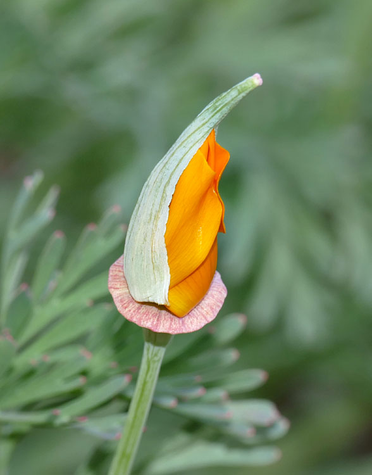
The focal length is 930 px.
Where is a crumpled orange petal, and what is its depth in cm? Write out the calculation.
Location: (195, 227)
Edges: (181, 315), (212, 130)
Size in pixels = sqrt((212 - 181)^2 + (315 - 130)^2) = 188 px
Actual size ≈ 2.3 cm
Depth = focal length * actual size / size in pixels = 930 * 2.3 / 188 = 11.4 cm
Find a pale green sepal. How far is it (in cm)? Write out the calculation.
Location: (160, 197)
Edges: (130, 291), (255, 74)
Size in pixels = sqrt((255 - 130)^2 + (291 - 74)^2) = 250 px
Actual size ≈ 3.0 cm
Depth = focal length * actual size / size in pixels = 930 * 3.0 / 250 = 11.2 cm
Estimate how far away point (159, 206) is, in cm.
11.3
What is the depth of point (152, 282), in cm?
11.7
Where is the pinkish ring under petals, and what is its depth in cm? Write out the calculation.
Location: (160, 313)
Edges: (113, 297), (216, 314)
Size in pixels = sqrt((216 - 113)^2 + (314 - 297)^2) = 104 px
Actual size ≈ 1.3 cm
Depth = focal length * actual size / size in pixels = 930 * 1.3 / 104 = 11.6 cm
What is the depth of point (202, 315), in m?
0.12
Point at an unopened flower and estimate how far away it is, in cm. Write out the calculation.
Location: (179, 232)
Edges: (152, 329), (241, 82)
Size in pixels = sqrt((241 - 152)^2 + (329 - 82)^2) = 263 px
Actual size ≈ 3.3 cm
Depth = focal length * actual size / size in pixels = 930 * 3.3 / 263 = 11.7 cm
